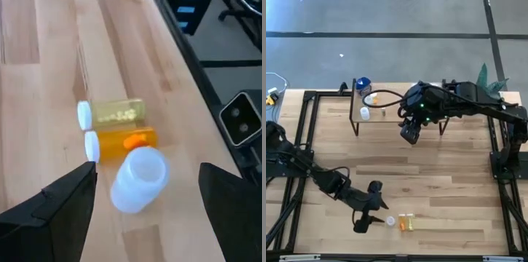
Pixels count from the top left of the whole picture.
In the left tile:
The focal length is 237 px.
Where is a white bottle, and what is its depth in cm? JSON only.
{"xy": [137, 185], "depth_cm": 15.4}
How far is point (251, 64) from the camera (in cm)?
190.3
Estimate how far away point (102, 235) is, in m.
0.185
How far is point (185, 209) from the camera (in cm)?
21.1
